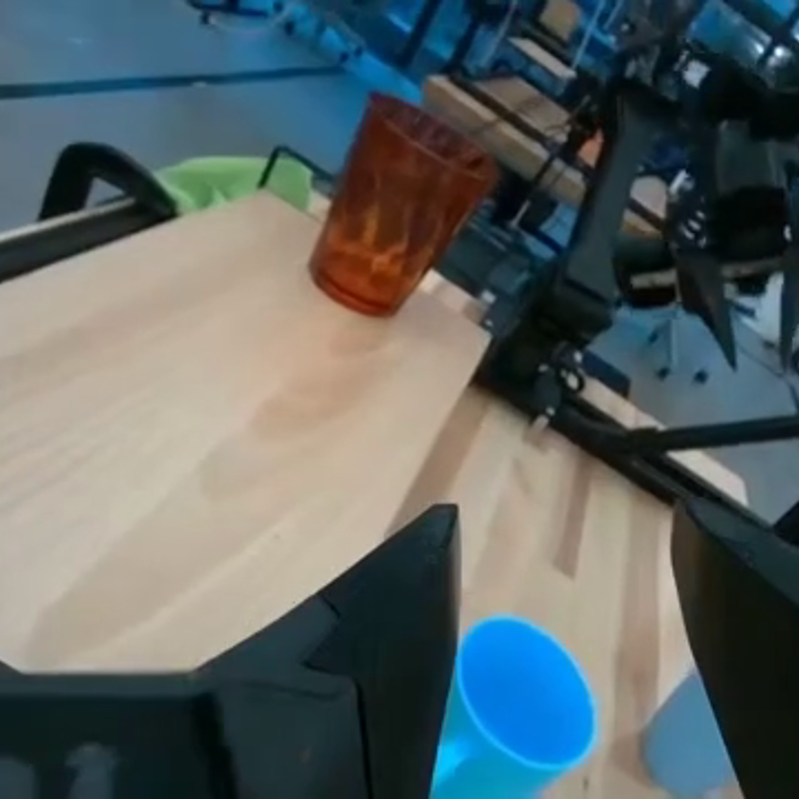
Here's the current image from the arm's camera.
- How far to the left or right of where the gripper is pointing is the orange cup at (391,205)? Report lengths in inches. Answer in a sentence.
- To line the gripper up with the orange cup at (391,205), it needs to move 2.9 in to the left.
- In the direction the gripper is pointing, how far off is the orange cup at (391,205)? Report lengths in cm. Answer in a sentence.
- To be level with the orange cup at (391,205), the gripper must still advance 33.5 cm.
